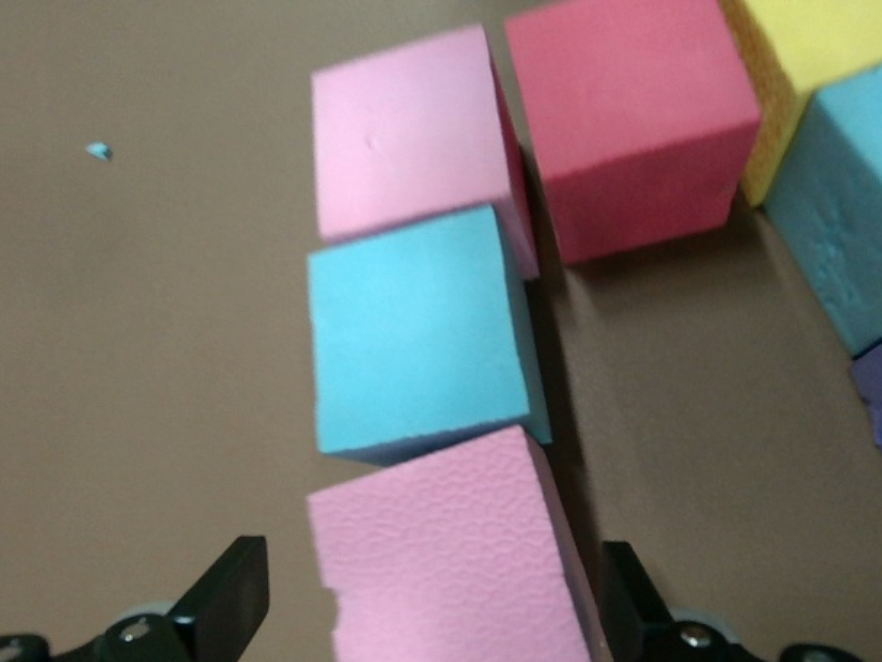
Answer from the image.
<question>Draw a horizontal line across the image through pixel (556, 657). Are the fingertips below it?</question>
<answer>No.</answer>
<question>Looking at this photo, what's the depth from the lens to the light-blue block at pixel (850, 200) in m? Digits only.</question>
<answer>0.149</answer>
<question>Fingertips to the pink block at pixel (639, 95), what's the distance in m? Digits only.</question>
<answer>0.146</answer>
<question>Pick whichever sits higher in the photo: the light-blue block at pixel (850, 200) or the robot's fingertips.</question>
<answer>The light-blue block at pixel (850, 200).</answer>
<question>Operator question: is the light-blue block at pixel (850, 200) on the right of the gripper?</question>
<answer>Yes.</answer>
